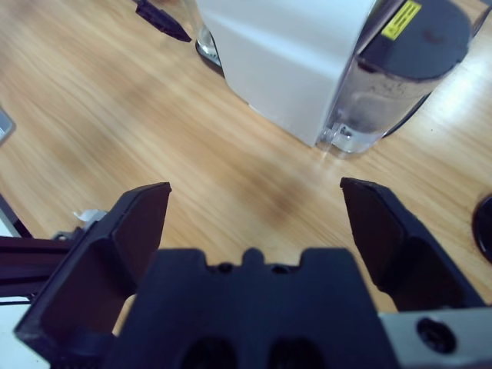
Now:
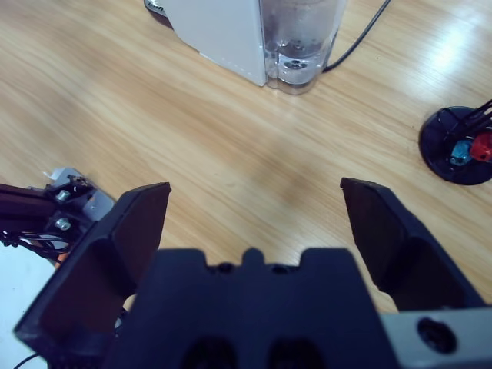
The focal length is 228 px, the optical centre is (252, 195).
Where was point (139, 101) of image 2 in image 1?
[182, 148]
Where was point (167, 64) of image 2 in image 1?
[215, 113]
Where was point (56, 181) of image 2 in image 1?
[87, 223]
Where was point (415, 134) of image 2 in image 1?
[468, 216]
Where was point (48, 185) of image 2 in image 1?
[77, 228]
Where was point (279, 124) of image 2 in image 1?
[328, 189]
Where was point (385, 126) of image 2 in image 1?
[438, 203]
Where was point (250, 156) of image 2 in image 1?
[296, 219]
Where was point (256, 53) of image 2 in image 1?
[318, 122]
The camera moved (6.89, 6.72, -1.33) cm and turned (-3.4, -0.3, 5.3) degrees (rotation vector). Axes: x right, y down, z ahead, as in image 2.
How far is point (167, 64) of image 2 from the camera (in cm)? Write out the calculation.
In image 1: (215, 113)
Lens distortion: small
Without the rotation = (215, 113) rotated by (3.4, 0.3, -5.3) degrees = (207, 101)
Parallax in x = 207 - 167 = 40 px
Pixels from centre = 207 - 252 = -45 px
Depth = (focal length * move right - pixels from centre * move ahead) / parallax = (228 * 6.89 - (-45) * (-1.33)) / 40 = (1570.92 - 59.85) / 40 = 1511.07 / 40 = 37.8 cm
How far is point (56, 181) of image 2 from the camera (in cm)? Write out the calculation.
In image 1: (87, 223)
Lens distortion: small
Without the rotation = (87, 223) rotated by (3.4, 0.3, -5.3) degrees = (93, 224)
Parallax in y = 224 - 181 = 43 px
Pixels from centre = 224 - 195 = 29 px
Depth = (focal length * move down - pixels from centre * move ahead) / parallax = (228 * 6.72 - 29 * (-1.33)) / 43 = (1532.16 - (-38.57)) / 43 = 1570.73 / 43 = 36.5 cm
